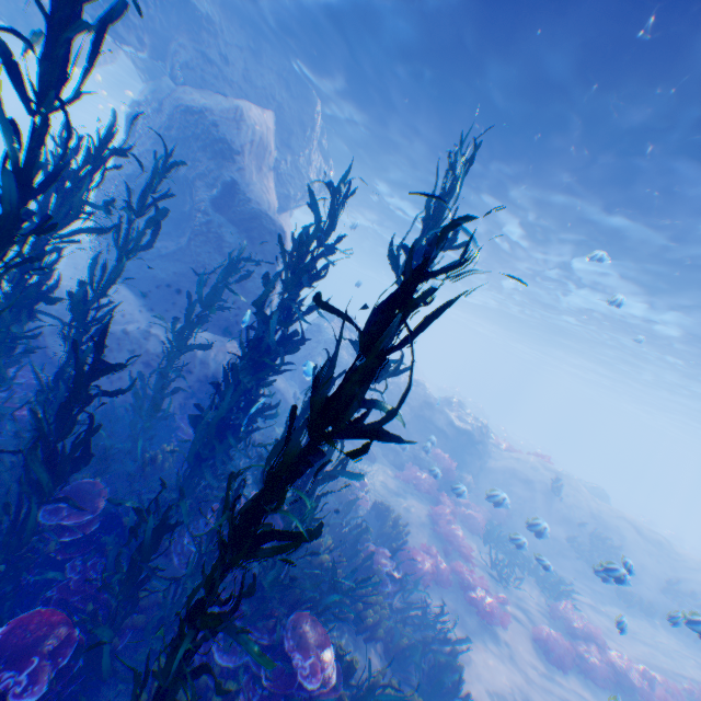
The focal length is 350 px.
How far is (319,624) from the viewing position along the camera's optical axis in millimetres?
5410

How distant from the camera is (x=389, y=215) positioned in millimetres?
23750

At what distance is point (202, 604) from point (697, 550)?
56303 mm

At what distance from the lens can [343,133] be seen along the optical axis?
51.2 ft

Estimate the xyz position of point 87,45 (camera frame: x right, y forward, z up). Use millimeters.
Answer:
(-10199, 13570, 11810)

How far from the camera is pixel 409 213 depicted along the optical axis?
2136 cm

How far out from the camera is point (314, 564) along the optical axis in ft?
22.3

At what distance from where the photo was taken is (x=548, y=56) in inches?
296

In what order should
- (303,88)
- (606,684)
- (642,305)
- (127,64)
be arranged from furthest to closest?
(127,64), (642,305), (303,88), (606,684)

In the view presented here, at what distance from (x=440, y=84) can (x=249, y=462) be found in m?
11.6

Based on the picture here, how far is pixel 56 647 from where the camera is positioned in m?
4.07

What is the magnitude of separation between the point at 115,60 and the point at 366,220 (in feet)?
57.2

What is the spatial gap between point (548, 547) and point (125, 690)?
1772 centimetres

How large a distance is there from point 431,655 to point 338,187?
31.5 feet

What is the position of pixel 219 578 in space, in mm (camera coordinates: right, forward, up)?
(-988, 2645, -1723)

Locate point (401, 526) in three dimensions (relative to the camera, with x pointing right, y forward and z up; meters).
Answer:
(1.53, 10.54, -5.29)

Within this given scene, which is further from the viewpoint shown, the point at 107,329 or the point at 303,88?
the point at 303,88

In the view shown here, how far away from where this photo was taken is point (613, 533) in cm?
1733

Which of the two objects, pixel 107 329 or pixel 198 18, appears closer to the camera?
pixel 107 329

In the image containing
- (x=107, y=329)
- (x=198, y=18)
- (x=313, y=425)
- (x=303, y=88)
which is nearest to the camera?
(x=313, y=425)

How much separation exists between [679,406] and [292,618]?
1887 inches

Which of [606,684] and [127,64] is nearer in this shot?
[606,684]

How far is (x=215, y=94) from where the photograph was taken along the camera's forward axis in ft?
37.9
